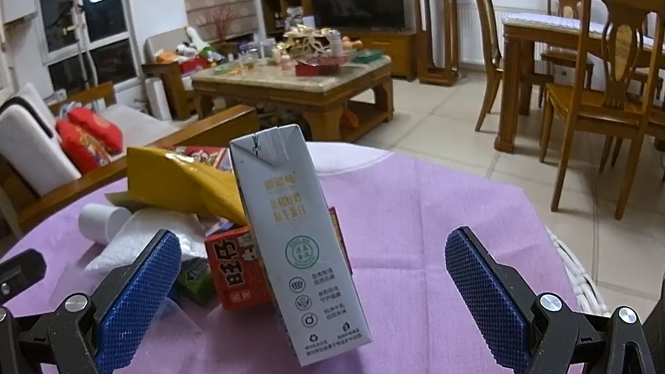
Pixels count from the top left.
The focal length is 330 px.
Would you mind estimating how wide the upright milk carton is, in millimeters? 35 millimetres
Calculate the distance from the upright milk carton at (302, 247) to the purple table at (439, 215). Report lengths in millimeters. 158 millimetres
